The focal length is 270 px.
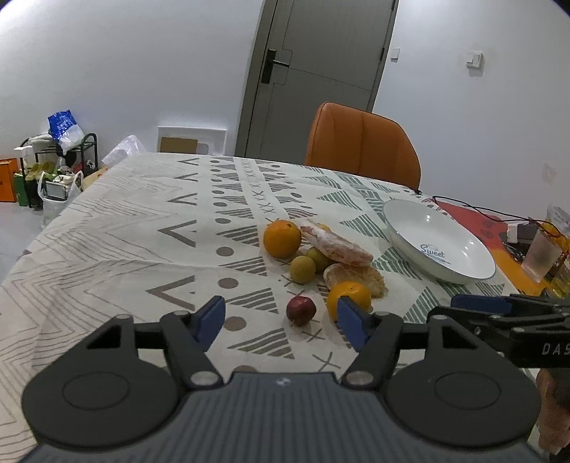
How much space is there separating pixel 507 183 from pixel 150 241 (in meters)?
1.14

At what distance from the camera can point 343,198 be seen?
0.46 metres

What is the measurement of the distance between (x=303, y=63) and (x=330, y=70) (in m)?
0.19

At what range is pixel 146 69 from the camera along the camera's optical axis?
1.25 m

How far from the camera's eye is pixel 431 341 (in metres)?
0.07

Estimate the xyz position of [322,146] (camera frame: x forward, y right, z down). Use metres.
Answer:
(0.746, 0.117, -0.269)

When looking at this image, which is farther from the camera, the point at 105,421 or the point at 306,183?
the point at 306,183

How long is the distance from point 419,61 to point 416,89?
0.20m

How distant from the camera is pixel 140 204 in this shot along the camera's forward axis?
31.7cm

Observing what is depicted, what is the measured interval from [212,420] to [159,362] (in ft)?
0.44

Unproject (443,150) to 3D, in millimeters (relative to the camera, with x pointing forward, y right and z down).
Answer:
(1084, 793, -432)

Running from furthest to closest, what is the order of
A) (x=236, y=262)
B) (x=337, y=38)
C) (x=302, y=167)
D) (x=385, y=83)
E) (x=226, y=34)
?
(x=385, y=83) → (x=337, y=38) → (x=226, y=34) → (x=302, y=167) → (x=236, y=262)

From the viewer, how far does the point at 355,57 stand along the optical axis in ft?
4.76

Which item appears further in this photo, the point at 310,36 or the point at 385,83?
the point at 385,83

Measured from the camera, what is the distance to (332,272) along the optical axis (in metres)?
0.26

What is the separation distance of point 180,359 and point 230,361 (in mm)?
118

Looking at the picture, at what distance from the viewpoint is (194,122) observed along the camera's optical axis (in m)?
1.53

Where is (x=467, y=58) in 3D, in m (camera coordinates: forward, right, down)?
(0.809, 0.881, -0.855)

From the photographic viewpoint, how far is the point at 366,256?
25.7 centimetres

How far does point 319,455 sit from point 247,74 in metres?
1.76

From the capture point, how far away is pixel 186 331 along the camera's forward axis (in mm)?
83

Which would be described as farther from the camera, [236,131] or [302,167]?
[236,131]

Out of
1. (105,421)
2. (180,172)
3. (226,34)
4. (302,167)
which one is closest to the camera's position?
(105,421)
